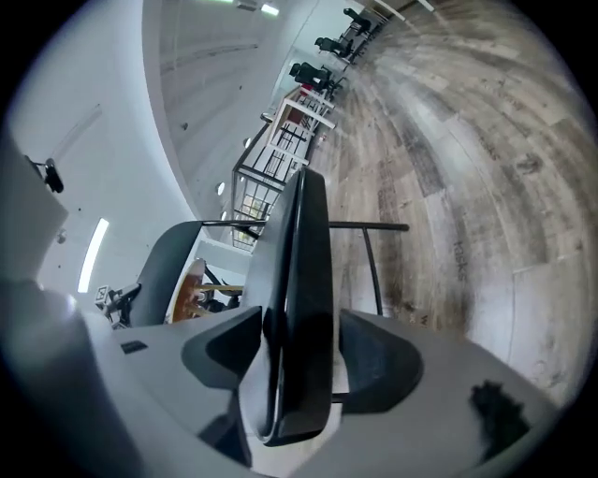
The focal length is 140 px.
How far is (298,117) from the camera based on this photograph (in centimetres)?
249.9

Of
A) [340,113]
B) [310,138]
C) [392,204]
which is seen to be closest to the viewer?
[392,204]

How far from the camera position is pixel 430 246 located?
310 millimetres

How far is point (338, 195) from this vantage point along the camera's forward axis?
2.927ft

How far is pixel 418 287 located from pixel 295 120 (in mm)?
3412

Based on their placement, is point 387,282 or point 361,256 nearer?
point 387,282

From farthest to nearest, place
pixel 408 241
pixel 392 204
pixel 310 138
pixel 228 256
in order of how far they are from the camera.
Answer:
pixel 228 256 → pixel 310 138 → pixel 392 204 → pixel 408 241

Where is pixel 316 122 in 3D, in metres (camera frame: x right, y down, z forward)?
(0.411, -2.785, 2.766)

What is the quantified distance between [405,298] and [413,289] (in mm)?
35

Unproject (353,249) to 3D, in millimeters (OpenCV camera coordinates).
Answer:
(246, 47, 611)

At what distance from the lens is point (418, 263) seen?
32.8 centimetres

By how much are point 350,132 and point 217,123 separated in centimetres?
594.3

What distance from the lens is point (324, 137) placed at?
69.13 inches

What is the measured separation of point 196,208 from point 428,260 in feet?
15.019

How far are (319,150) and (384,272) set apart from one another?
1.912 meters

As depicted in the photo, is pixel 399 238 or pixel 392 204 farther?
pixel 392 204

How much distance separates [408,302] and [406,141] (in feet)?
2.151

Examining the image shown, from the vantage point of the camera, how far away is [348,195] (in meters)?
0.785

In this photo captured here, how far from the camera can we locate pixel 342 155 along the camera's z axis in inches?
41.00

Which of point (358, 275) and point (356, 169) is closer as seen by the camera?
point (358, 275)

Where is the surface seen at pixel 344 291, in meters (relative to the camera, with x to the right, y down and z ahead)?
(0.197, 0.226, 0.568)

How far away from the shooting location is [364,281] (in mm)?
495

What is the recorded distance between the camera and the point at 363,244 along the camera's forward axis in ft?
1.847
